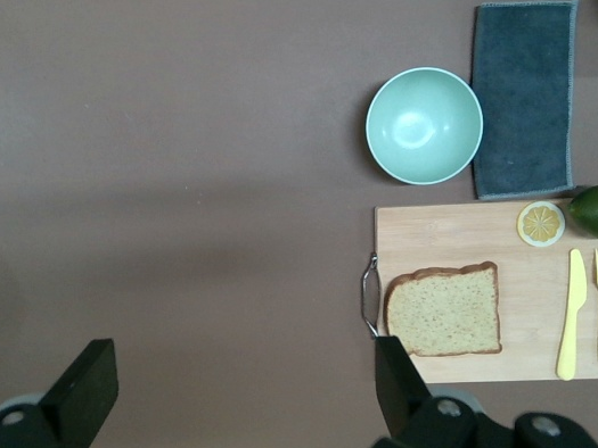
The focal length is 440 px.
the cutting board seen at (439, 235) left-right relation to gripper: right
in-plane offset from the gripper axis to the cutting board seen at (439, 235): right: 220mm, down: 52mm
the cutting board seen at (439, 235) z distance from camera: 555mm
